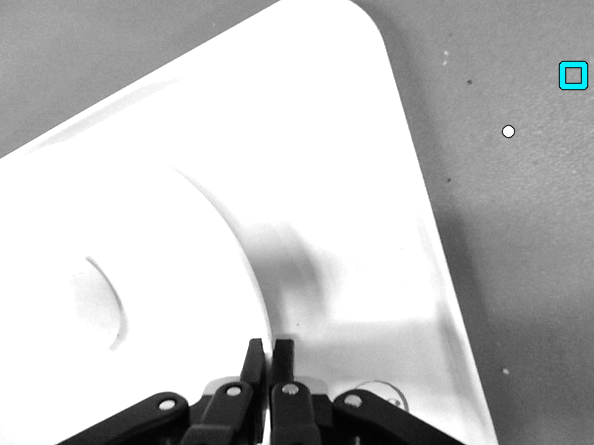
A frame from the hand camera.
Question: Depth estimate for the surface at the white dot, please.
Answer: Around 13.0 cm.

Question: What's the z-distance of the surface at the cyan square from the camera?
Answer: About 12.2 cm from the camera.

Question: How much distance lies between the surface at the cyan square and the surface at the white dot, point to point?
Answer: roughly 2.5 cm

